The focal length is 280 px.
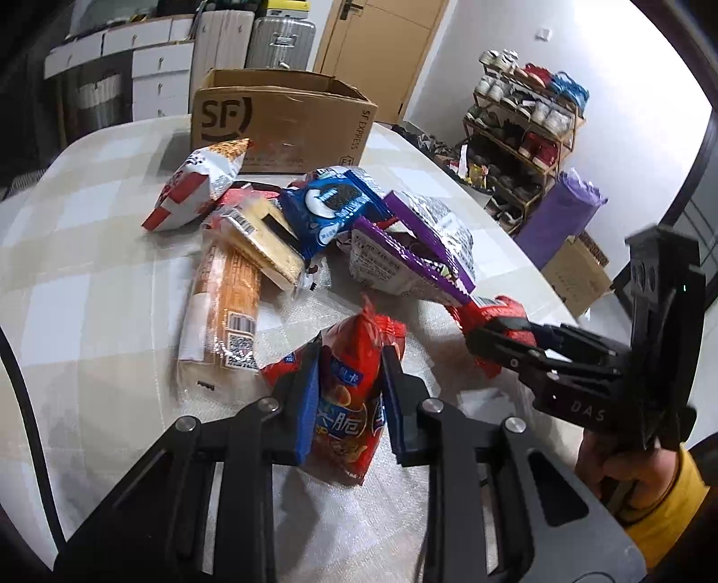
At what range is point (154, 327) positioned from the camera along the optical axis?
6.76 inches

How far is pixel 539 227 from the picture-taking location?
1.465 metres

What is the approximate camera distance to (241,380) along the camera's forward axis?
0.500 feet

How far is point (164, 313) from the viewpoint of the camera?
0.183 m

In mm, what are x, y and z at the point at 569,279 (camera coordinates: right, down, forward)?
(1292, -29, 1262)

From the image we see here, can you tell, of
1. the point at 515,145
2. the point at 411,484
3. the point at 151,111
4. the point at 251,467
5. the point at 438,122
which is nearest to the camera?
the point at 251,467

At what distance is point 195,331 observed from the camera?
15.0 cm

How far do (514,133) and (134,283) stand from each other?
2.168m

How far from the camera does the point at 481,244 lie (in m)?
0.365

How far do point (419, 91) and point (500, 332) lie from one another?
3289 mm

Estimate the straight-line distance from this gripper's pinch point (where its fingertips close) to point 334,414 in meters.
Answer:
0.031

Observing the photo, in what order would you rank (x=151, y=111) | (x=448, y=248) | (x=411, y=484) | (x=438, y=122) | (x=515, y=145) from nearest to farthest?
(x=411, y=484), (x=448, y=248), (x=151, y=111), (x=515, y=145), (x=438, y=122)

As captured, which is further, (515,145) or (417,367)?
(515,145)

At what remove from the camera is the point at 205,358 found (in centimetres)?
14.3

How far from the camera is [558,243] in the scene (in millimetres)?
1375

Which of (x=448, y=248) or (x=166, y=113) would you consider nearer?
(x=448, y=248)

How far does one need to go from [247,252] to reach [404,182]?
319 millimetres

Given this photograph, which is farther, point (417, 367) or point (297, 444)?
point (417, 367)

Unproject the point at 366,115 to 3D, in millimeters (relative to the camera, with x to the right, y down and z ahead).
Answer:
(20, -246, 347)

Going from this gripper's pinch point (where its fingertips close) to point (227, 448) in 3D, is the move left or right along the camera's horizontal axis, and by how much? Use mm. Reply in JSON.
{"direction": "left", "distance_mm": 31}

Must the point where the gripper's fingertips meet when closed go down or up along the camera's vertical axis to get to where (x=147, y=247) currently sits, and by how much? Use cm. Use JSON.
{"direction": "up", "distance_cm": 7.2}

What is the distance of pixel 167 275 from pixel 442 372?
0.840ft

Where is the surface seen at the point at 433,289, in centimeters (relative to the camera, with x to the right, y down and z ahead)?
(5.9, 0.4, 19.6)

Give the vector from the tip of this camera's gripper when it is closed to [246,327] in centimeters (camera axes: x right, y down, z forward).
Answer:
(-6.8, -0.7, 3.6)

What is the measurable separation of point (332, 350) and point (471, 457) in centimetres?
7.0

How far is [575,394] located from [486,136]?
7.357 feet

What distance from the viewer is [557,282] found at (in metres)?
1.339
